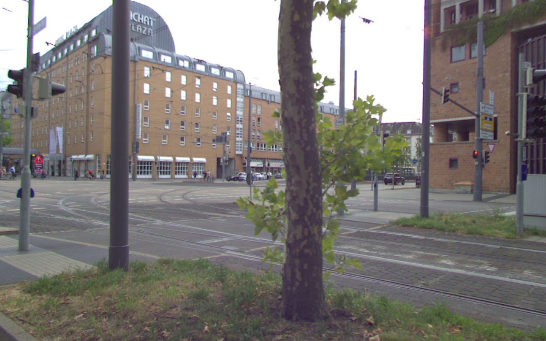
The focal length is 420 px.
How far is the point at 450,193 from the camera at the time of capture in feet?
123

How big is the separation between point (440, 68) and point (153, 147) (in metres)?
50.4

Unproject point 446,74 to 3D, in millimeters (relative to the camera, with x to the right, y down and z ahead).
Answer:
(15764, -8497, 37930)

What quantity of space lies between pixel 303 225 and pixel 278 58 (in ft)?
30.9

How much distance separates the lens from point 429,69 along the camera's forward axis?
39457 mm

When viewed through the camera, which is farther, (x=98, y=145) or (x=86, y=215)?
(x=98, y=145)

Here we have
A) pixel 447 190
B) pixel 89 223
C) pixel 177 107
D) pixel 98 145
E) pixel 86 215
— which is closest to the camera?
pixel 89 223

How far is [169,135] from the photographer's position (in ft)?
248

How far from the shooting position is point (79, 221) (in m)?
12.8

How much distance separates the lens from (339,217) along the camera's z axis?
1437cm

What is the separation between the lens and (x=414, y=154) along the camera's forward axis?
2144 inches

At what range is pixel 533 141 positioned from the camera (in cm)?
1069

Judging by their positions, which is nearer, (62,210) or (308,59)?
(308,59)

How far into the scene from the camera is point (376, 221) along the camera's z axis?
13.5m

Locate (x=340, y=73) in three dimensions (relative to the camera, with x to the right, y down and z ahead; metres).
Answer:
(2.40, -3.37, 14.99)

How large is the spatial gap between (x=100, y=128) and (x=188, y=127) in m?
16.9

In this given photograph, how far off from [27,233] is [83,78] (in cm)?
7180

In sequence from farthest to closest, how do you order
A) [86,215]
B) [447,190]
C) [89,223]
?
[447,190]
[86,215]
[89,223]

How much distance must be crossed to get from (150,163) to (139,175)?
311 cm

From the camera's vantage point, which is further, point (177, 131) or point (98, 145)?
point (177, 131)

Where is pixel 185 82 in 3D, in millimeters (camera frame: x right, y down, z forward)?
(-16361, -16057, 78407)

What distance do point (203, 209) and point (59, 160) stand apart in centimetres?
7224

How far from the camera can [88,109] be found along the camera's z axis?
232 feet
